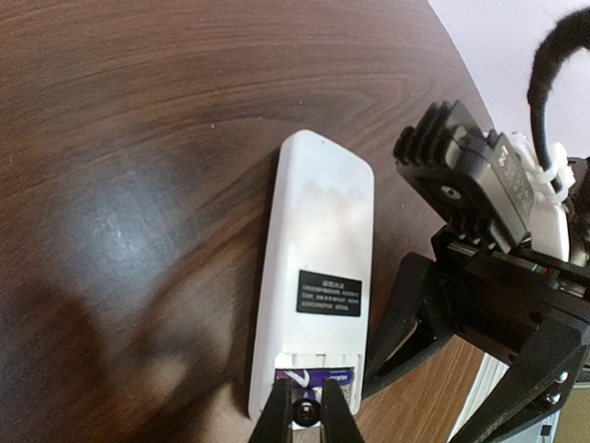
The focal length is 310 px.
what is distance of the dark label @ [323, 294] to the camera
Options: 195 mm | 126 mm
126 mm
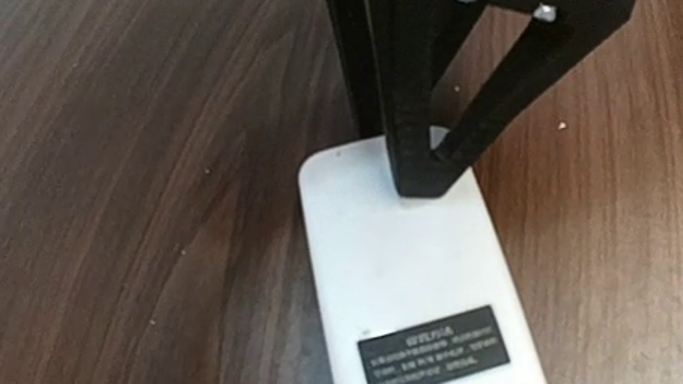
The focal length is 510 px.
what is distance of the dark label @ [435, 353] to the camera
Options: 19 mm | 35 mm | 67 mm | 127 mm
127 mm
